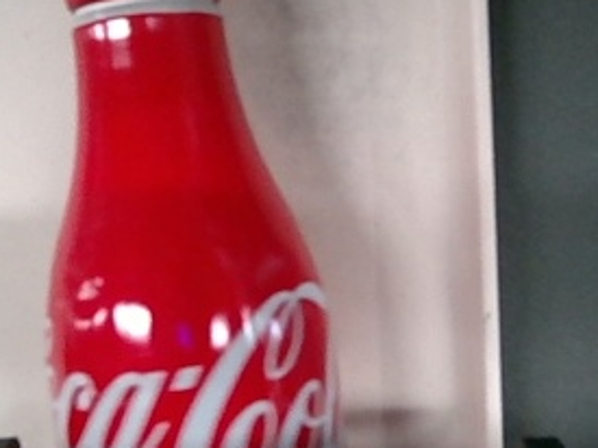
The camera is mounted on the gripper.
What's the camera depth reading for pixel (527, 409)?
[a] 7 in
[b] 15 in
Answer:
a
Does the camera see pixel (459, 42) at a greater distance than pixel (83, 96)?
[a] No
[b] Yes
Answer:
b
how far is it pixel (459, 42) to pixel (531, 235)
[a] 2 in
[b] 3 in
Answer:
a
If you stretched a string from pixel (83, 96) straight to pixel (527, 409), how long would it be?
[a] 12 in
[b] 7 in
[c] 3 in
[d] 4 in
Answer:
d
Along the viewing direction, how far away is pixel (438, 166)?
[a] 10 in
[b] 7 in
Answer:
b
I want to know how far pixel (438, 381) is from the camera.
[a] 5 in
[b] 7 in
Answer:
b
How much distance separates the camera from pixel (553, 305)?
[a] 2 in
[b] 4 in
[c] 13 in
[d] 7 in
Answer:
d
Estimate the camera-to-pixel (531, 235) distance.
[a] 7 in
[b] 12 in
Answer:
a
